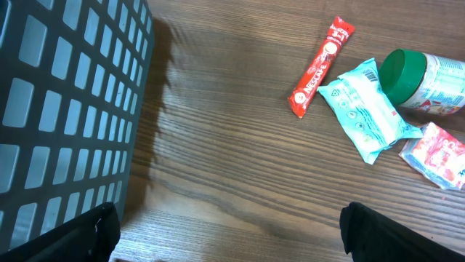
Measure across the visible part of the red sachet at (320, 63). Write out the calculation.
True size ~ 14.9 cm
Edges: (293, 111), (345, 22)
Apparent size = sqrt((345 - 293)**2 + (111 - 22)**2) = 103 px
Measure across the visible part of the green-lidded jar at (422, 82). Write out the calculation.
True size ~ 6.4 cm
Edges: (417, 109), (429, 55)
Apparent size = sqrt((429 - 417)**2 + (109 - 55)**2) = 55 px
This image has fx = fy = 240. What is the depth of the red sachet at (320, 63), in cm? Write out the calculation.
Depth = focal length * true size / apparent size = 240 * 14.9 / 103 = 34.7 cm
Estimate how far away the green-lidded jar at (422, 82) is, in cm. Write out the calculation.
Depth = focal length * true size / apparent size = 240 * 6.4 / 55 = 27.9 cm
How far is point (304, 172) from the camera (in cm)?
32.4
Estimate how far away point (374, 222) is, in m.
0.077
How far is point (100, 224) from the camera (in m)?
0.083
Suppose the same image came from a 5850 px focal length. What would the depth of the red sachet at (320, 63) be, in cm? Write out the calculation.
Depth = focal length * true size / apparent size = 5850 * 14.9 / 103 = 846.3 cm
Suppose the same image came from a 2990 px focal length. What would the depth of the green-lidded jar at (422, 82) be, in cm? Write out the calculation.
Depth = focal length * true size / apparent size = 2990 * 6.4 / 55 = 347.9 cm
